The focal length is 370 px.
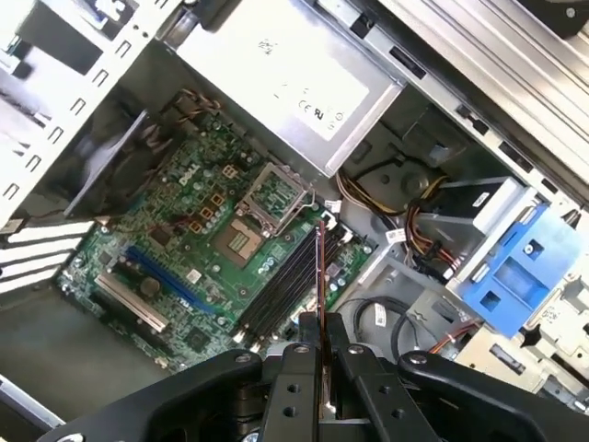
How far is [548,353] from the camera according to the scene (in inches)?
9.54

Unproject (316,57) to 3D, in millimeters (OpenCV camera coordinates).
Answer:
(13, -108, 234)

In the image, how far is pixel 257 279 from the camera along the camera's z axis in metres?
0.388

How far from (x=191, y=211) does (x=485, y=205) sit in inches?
10.79

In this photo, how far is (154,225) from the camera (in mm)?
382

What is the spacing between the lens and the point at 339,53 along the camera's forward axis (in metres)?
0.234

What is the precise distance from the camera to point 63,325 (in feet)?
1.141

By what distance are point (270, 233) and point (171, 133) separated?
0.464 ft

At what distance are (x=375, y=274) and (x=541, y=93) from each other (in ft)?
0.852

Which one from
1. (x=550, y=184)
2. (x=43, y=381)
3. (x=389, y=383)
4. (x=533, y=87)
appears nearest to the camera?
(x=389, y=383)

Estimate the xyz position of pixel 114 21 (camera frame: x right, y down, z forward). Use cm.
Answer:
(-13.4, -15.1, 26.7)

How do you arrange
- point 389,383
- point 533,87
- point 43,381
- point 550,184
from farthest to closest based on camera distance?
1. point 533,87
2. point 43,381
3. point 550,184
4. point 389,383

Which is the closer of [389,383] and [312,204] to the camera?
[389,383]

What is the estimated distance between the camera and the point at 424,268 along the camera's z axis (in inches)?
12.27

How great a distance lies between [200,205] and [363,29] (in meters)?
0.234

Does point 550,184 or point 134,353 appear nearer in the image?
point 550,184

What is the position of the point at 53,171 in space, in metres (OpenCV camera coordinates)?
(-0.154, -0.034, 0.229)

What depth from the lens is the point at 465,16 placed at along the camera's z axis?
38.3 cm

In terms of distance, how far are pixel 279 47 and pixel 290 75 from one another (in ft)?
0.062

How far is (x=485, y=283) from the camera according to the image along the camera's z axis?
0.234 m

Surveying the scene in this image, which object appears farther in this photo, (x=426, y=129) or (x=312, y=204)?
(x=312, y=204)

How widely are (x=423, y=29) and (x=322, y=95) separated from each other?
0.072m

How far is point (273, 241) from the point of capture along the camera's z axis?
15.18 inches
